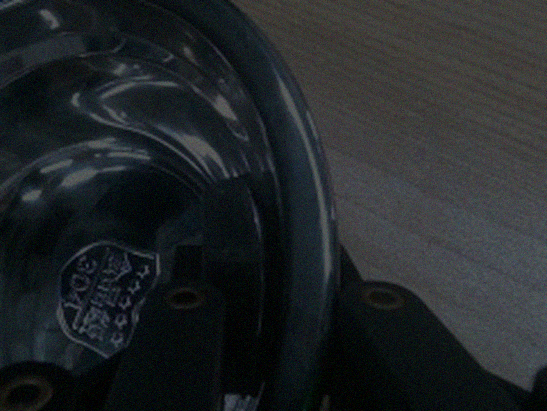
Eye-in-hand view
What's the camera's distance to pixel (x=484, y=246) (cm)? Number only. 11.6
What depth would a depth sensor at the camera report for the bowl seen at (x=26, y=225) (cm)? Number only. 12.5
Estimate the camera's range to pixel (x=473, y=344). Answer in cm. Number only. 11.0
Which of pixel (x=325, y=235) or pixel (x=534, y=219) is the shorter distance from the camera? pixel (x=325, y=235)
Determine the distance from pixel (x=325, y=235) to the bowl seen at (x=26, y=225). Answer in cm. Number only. 8.9
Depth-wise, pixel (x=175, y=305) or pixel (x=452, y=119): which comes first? pixel (x=175, y=305)
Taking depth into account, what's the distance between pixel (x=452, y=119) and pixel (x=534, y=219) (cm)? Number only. 3.0
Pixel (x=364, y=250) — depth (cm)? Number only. 12.1
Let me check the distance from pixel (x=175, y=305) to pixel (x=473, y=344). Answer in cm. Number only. 7.0
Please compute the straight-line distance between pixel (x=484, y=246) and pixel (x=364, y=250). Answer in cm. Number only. 2.6
